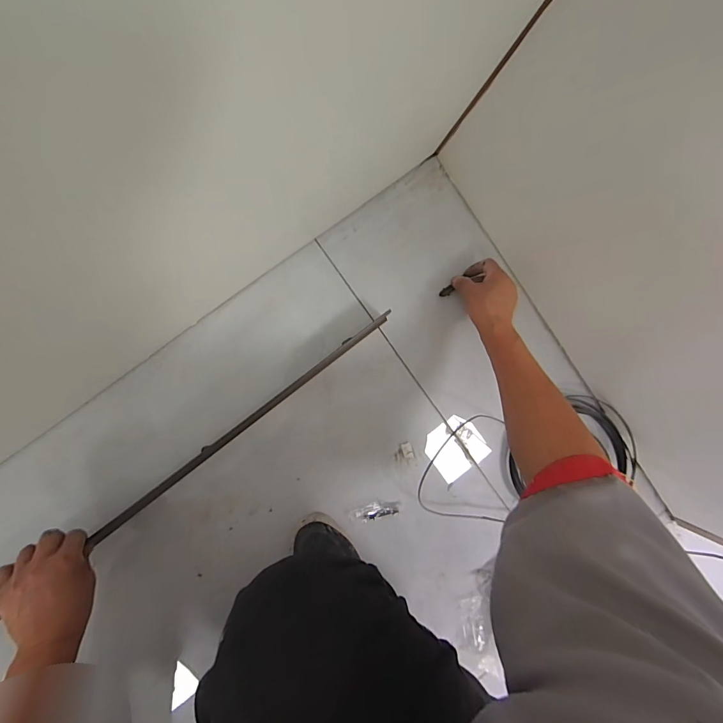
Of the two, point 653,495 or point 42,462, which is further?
point 653,495

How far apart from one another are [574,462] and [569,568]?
116 mm

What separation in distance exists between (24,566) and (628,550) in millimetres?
613

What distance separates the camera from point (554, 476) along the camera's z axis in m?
0.347

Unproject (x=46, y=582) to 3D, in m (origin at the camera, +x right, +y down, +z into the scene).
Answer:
(-0.356, 0.250, 0.410)

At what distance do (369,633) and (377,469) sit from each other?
33.6 centimetres

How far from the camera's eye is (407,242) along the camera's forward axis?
588 millimetres

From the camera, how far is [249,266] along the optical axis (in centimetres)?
54.1

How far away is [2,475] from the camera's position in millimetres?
527

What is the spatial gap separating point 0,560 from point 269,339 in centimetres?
50.9

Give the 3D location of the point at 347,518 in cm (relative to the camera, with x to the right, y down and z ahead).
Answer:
(-2.2, 25.7, 59.4)

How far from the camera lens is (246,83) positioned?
0.450 meters

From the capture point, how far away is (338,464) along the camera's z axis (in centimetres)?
60.0

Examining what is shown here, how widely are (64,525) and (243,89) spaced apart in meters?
0.655

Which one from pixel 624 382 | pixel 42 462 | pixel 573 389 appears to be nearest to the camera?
pixel 42 462

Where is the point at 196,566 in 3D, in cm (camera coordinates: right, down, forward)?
(-26.1, 32.5, 57.4)

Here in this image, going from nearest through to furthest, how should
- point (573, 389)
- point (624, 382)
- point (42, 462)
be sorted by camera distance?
point (42, 462) < point (624, 382) < point (573, 389)

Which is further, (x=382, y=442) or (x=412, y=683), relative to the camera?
(x=382, y=442)

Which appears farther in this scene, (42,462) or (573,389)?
(573,389)

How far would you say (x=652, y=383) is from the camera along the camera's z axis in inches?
21.77

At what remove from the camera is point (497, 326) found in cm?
48.3

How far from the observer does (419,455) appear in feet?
2.007

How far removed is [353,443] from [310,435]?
0.073 m
